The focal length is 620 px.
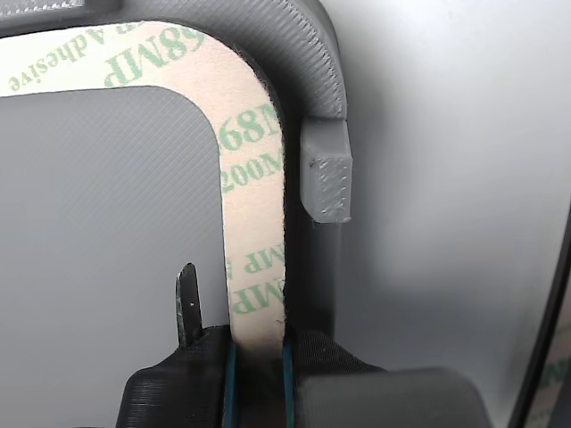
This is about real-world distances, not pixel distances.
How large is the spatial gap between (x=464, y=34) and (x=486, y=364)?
0.387 feet

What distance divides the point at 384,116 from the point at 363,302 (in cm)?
6.2

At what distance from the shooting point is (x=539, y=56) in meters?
0.157

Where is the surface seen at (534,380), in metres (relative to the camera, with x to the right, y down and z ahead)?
(0.090, 0.058, 0.209)

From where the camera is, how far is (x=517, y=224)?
18.2cm

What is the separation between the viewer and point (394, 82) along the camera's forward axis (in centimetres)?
16.3

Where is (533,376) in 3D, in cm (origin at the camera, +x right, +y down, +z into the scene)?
(9.0, 5.6, 21.1)

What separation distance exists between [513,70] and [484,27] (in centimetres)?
1.6

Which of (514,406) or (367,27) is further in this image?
(514,406)

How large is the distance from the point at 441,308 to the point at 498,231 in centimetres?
3.3

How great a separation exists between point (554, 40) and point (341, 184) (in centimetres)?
9.8

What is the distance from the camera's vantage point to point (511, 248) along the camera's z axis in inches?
7.34

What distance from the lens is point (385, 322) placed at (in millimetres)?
200

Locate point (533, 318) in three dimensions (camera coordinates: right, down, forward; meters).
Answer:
(0.084, 0.032, 0.199)

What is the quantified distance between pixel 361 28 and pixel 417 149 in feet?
0.127

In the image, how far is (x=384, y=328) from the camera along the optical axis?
0.661 feet

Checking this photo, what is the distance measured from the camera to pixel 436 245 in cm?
18.6

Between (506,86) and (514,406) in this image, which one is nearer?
(506,86)

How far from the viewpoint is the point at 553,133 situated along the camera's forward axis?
0.168 m

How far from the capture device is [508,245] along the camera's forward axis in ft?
0.610
